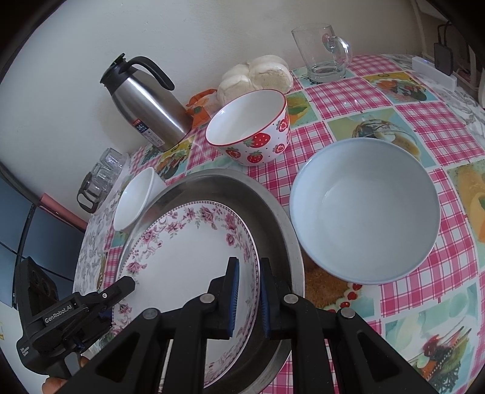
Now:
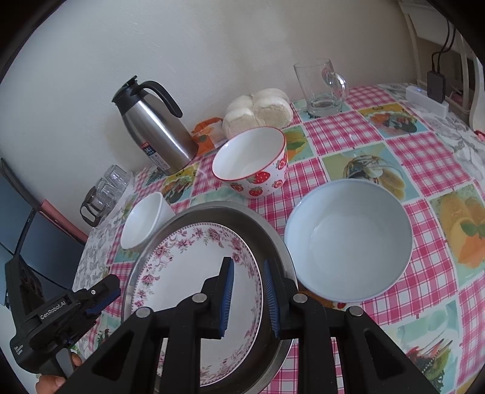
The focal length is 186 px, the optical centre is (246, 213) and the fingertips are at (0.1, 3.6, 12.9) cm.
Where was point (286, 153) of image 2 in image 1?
[288, 115]
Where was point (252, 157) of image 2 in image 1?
[250, 121]
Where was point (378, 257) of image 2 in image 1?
[399, 229]
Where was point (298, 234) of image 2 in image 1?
[306, 201]
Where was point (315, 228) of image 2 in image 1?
[325, 193]
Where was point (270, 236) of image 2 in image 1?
[271, 208]
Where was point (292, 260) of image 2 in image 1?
[297, 234]
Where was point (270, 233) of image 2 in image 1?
[271, 204]
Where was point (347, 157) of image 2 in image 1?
[354, 120]
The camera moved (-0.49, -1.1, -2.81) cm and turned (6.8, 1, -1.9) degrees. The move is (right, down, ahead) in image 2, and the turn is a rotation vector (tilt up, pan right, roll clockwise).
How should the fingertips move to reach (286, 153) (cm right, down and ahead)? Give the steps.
In image 1: (288, 115)
Lens distortion: too large to triangulate
Estimated depth ≈ 23.5 cm
Right of the camera ≈ 5.4 cm
Down from the camera ≈ -8.0 cm
Offset = (right, down, depth) - fingertips = (5.4, -8.0, 23.5) - (0.1, 3.6, 12.9) = (5.3, -11.6, 10.6) cm
Between the fingers? no
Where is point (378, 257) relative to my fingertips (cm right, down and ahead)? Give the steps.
In image 1: (399, 229)
Lens distortion: too large to triangulate
Estimated depth ≈ 13.2 cm
Right of the camera ≈ 11.7 cm
Down from the camera ≈ 3.9 cm
Offset = (right, down, depth) - fingertips = (11.7, 3.9, 13.2) - (0.1, 3.6, 12.9) = (11.6, 0.3, 0.3) cm
Between the fingers? no
